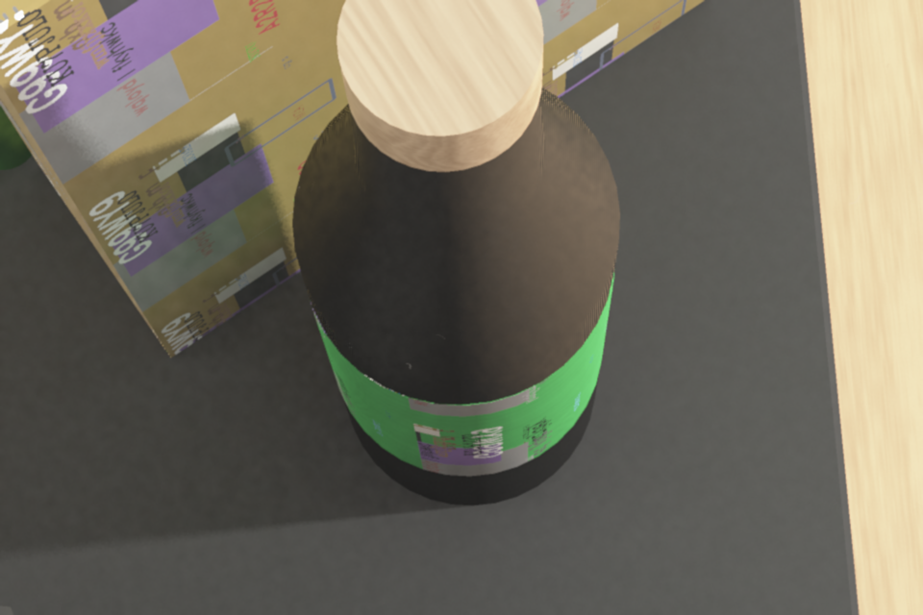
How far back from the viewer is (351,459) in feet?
1.857

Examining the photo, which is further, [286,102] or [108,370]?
[108,370]

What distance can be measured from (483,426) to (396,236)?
0.084m

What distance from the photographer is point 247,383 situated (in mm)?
571

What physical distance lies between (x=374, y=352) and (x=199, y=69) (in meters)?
0.060

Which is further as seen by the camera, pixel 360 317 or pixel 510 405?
pixel 510 405

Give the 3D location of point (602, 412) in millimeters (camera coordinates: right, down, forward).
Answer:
(33, 25, 567)

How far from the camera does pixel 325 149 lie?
1.388ft

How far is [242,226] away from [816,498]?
5.94 inches

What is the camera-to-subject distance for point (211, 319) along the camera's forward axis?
1.855 feet

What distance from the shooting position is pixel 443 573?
55.9 cm

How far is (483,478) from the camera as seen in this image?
0.528 meters

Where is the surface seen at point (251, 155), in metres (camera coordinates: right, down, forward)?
(-0.043, -0.031, 0.485)

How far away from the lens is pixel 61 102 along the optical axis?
40.4cm

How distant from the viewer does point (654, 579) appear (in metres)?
0.557

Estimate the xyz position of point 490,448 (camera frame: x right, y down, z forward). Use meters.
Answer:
(0.006, 0.029, 0.495)

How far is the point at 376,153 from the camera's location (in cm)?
36.6

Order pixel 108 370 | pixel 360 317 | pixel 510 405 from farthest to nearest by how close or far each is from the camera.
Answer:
1. pixel 108 370
2. pixel 510 405
3. pixel 360 317

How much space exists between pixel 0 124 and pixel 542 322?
0.188 meters

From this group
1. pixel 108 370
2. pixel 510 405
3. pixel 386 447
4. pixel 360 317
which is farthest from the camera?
pixel 108 370

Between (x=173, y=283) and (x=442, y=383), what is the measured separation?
11.1 cm

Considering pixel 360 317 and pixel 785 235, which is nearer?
pixel 360 317

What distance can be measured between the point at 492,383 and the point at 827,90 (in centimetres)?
83.0
